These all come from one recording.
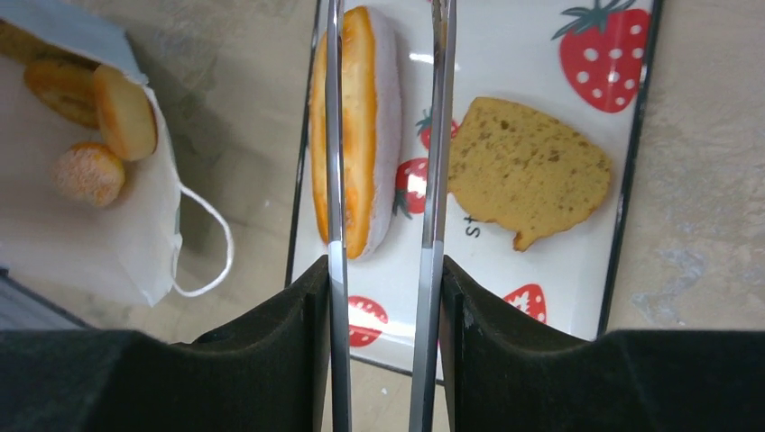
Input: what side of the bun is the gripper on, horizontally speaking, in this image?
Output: right
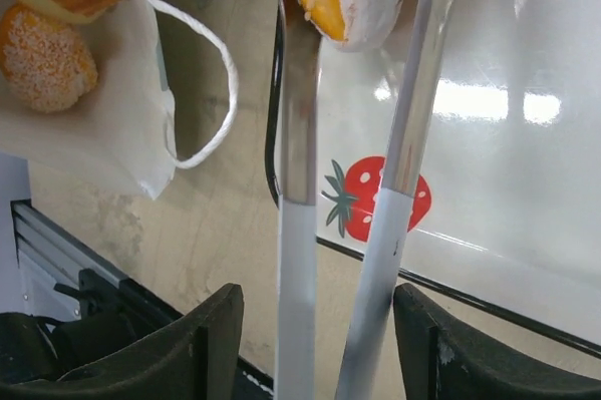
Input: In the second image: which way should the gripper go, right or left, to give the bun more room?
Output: right
